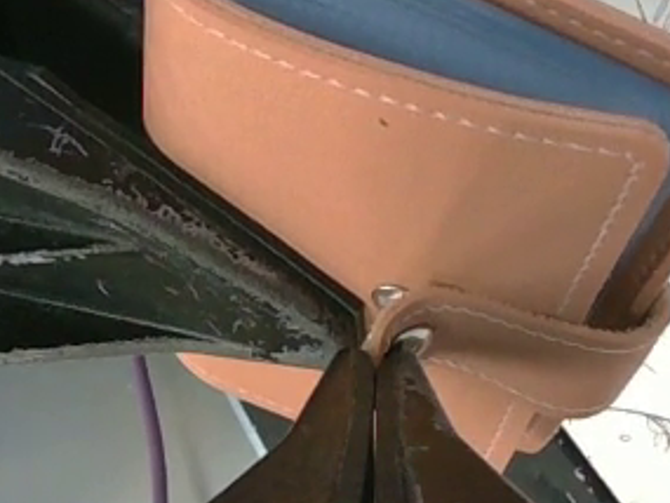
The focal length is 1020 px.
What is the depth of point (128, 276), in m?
0.159
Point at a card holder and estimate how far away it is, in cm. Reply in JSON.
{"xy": [485, 144], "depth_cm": 11.6}
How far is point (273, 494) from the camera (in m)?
0.089
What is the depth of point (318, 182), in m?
0.132
